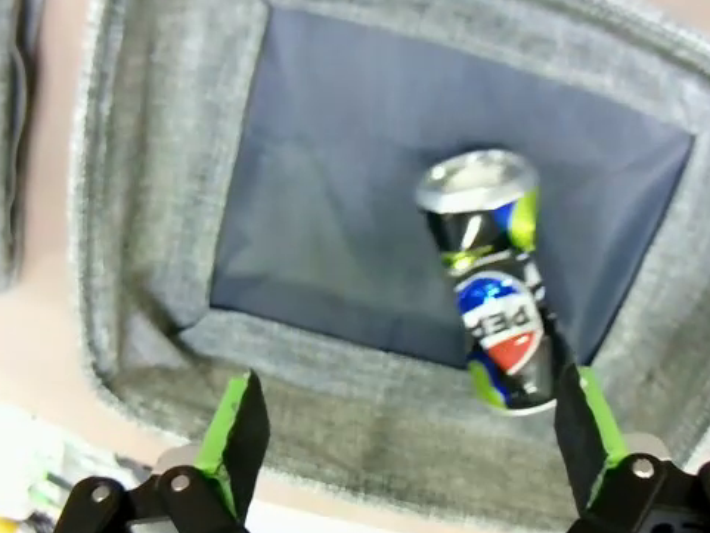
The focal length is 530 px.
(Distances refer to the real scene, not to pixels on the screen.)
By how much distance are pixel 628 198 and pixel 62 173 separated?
11.49 inches

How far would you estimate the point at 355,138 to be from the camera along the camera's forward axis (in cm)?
23.8

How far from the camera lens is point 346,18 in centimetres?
21.5

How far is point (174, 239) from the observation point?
25.8 centimetres

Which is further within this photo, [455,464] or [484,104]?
[455,464]

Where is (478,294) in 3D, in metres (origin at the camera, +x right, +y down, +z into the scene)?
(0.050, 0.012, 0.215)

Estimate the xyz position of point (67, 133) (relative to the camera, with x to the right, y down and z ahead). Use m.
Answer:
(-0.153, -0.069, 0.254)

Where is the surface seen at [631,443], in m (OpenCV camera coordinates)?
(0.062, 0.040, 0.107)

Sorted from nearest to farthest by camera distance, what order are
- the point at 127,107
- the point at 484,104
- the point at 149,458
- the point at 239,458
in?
1. the point at 239,458
2. the point at 127,107
3. the point at 484,104
4. the point at 149,458

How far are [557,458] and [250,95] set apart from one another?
0.252 meters

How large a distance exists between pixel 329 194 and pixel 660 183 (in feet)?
0.523

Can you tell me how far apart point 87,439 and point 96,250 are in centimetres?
21.8

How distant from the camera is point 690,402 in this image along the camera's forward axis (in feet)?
0.713

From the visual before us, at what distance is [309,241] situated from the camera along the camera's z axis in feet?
0.857

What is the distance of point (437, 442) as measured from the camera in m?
0.281

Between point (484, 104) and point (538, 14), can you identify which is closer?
point (538, 14)

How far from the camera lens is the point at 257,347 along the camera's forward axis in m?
0.286

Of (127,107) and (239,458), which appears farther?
(127,107)

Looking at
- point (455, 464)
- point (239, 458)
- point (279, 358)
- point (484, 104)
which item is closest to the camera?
point (239, 458)

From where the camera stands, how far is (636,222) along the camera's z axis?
9.39 inches

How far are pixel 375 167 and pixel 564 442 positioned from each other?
0.150m

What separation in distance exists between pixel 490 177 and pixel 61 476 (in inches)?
23.46

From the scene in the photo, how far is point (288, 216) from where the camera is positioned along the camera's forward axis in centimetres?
25.7
